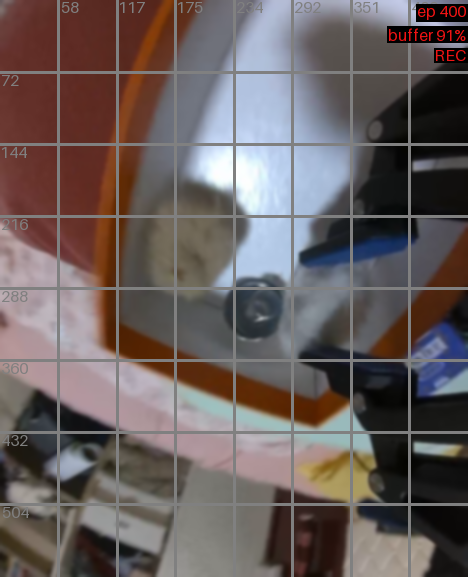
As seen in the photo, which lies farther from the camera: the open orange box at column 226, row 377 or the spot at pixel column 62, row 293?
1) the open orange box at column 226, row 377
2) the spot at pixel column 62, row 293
2)
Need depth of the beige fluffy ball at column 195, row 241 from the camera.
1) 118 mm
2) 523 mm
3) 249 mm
1)
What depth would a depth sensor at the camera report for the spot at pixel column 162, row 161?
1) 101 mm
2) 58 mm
1)
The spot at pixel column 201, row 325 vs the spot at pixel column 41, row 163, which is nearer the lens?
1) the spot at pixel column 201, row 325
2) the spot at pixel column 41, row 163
2)
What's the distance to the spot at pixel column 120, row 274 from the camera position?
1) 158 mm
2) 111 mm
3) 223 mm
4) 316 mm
2)
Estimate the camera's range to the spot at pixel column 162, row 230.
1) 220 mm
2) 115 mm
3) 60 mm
2)
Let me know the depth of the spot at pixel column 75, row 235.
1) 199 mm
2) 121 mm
2)
